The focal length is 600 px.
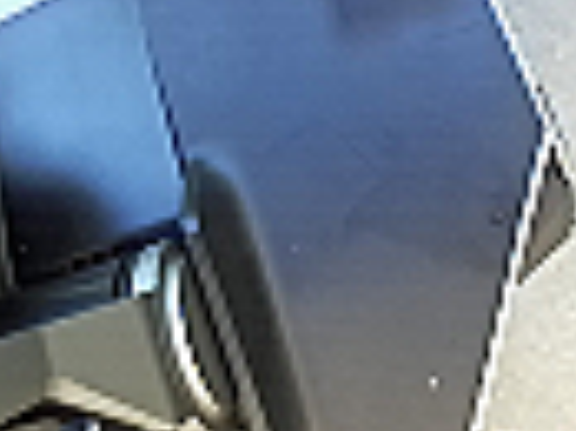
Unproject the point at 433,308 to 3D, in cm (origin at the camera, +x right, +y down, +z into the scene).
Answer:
(8.8, 5.7, 39.0)

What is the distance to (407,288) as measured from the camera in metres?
0.393

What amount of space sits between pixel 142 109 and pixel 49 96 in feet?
0.310

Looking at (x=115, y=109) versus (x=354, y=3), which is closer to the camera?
(x=354, y=3)

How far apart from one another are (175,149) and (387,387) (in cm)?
21.8

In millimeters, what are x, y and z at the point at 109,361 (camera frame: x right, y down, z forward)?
(-92, 75, 303)

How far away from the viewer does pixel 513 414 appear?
69.6 centimetres

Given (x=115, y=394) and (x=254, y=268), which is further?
(x=254, y=268)

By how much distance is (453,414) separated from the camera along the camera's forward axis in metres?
0.386

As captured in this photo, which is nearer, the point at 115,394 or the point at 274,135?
the point at 115,394

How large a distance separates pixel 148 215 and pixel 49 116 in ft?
0.435

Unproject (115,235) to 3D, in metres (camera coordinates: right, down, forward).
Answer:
(-0.136, 0.016, 0.460)

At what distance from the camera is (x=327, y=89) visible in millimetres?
407

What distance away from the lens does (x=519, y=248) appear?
0.385m

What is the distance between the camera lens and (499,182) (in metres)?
0.388

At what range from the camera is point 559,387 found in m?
0.687

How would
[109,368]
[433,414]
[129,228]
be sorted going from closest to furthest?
[109,368], [433,414], [129,228]

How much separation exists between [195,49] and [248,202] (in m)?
0.119

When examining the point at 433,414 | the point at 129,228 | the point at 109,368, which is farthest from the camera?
the point at 129,228

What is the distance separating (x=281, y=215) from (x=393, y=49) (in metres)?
0.132

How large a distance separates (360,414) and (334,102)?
0.201m

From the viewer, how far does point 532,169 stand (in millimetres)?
384

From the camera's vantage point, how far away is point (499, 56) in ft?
1.272
